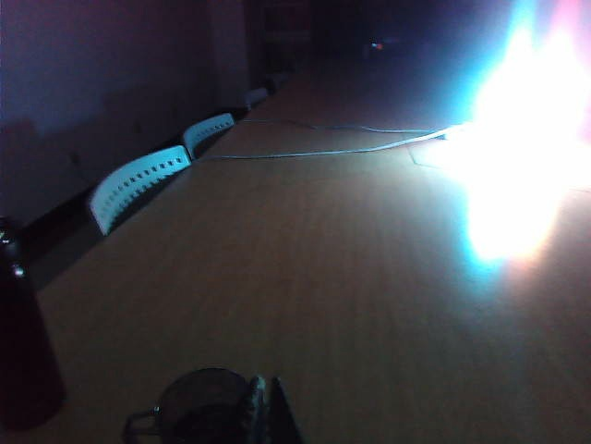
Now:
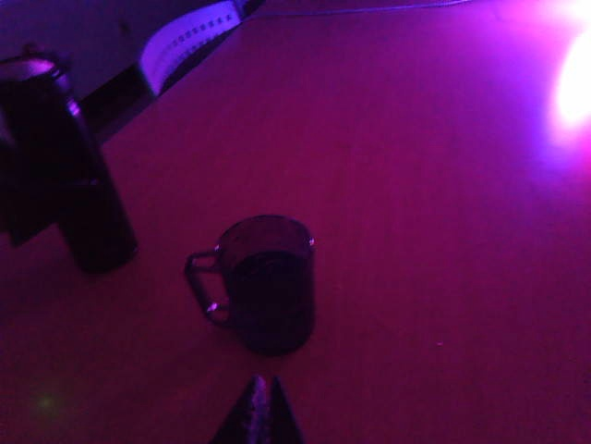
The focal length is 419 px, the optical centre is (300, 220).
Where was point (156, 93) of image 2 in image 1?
[104, 232]
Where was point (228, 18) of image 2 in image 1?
[179, 160]
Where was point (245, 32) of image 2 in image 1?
[193, 174]
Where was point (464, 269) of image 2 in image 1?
[401, 408]
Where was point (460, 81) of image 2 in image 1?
[386, 219]
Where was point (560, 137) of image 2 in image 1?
[476, 270]
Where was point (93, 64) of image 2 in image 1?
[40, 194]
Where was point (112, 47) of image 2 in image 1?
[61, 178]
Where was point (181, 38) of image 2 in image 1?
[132, 179]
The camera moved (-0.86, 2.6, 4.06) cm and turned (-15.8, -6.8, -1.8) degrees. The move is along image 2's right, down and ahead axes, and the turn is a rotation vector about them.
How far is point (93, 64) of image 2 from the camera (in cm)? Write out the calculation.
Same point in image 1: (40, 194)
Lens distortion: small
Without the rotation = (40, 194) rotated by (15.8, 6.8, 1.8) degrees = (95, 71)
Disparity in y = 71 - 64 = 7 px, too small to triangulate
Depth by eye ~ 277.8 cm
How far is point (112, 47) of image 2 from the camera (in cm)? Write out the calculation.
Same point in image 1: (61, 178)
Lens distortion: small
Without the rotation = (61, 178) rotated by (15.8, 6.8, 1.8) degrees = (113, 54)
Disparity in y = 54 - 47 = 7 px, too small to triangulate
Depth by eye ~ 292.4 cm
